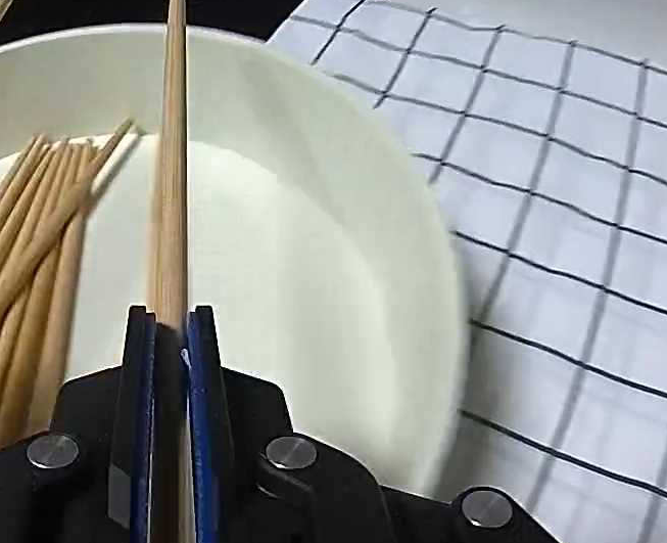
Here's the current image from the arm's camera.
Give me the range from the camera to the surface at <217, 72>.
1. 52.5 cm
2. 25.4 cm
2
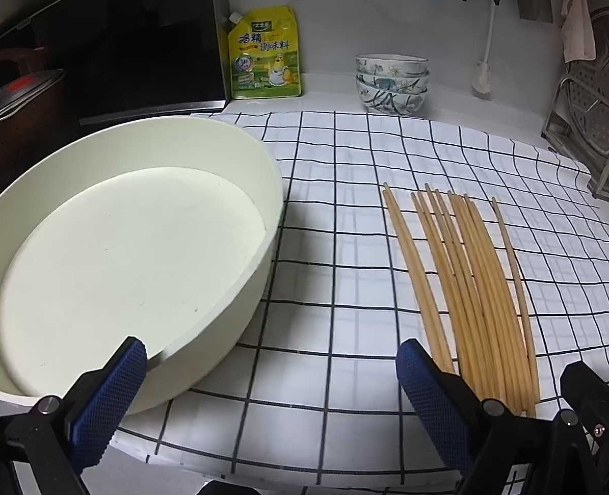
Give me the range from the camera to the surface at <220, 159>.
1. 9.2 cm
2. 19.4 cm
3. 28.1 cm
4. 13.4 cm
3
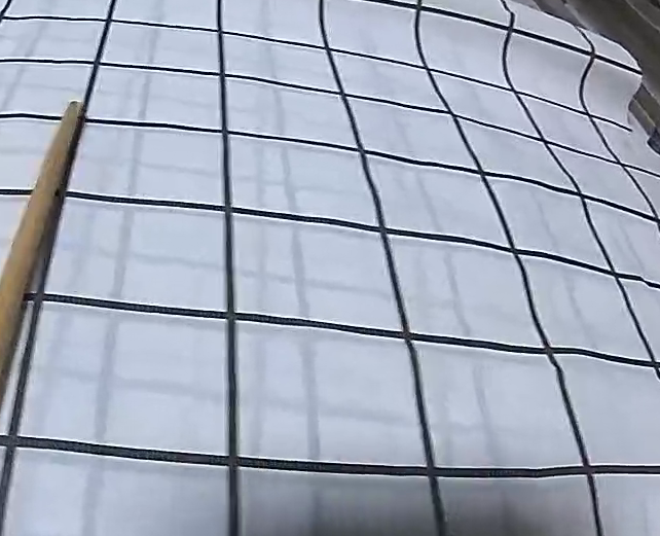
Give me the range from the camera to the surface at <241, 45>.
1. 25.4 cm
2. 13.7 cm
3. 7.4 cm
1
